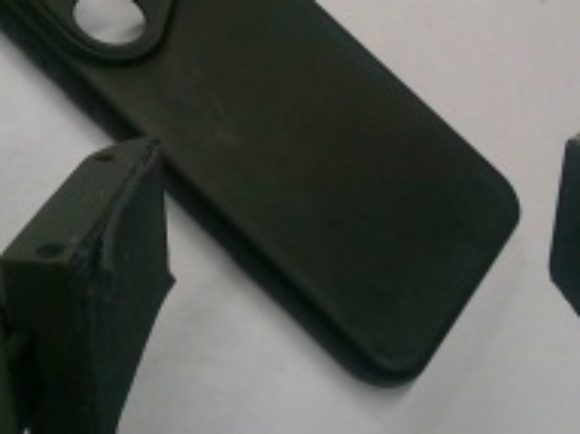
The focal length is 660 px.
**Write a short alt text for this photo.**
A black phone case lies on a pale surface near dark gripper jaws.

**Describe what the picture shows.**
A dark phone case with a camera cutout rests diagonally on a whitish surface, with dark gripper fingers visible at the left and right edges.

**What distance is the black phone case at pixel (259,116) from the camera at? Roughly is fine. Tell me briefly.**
The black phone case at pixel (259,116) lies at roughly 17 cm from the camera.

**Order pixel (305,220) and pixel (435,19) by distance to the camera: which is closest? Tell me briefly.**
Looking at pixel (305,220) and pixel (435,19), the camera sits closer to pixel (305,220).

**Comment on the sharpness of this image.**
Soft and slightly blurry.

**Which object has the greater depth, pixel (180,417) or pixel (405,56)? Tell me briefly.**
Comparing pixel (180,417) with pixel (405,56), the object at greater depth is pixel (405,56).

